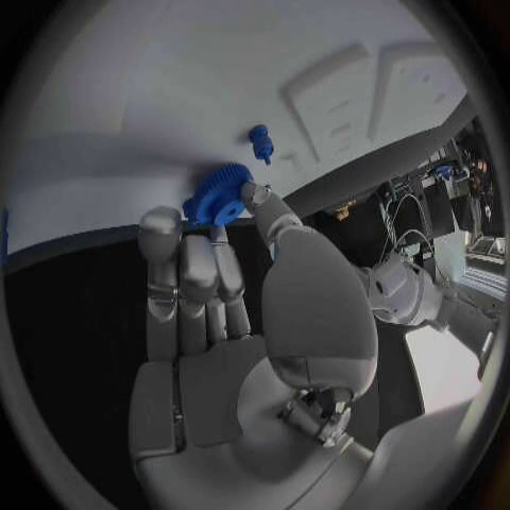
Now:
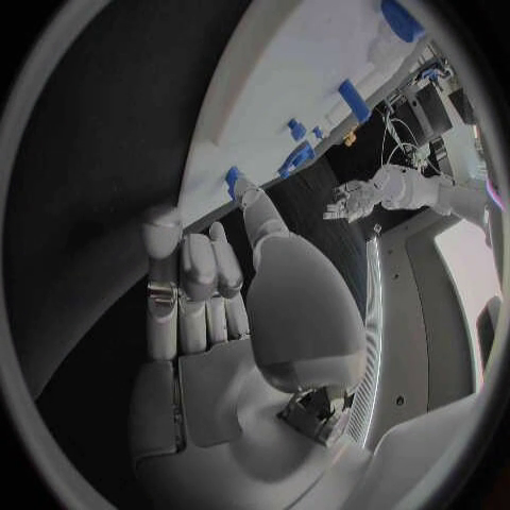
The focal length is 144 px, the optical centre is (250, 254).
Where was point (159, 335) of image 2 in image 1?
on the gripper
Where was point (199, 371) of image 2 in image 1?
on the gripper
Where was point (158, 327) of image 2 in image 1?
on the gripper
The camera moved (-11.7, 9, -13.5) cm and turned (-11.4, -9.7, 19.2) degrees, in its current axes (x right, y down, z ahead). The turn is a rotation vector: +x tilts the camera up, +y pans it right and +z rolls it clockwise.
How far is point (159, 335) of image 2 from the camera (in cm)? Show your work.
Match in image 1: it moves with the camera, so can't triangulate
Estimated depth ≈ 7.3 cm
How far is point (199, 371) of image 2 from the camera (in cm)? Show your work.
Match in image 1: it moves with the camera, so can't triangulate
Estimated depth ≈ 7.1 cm
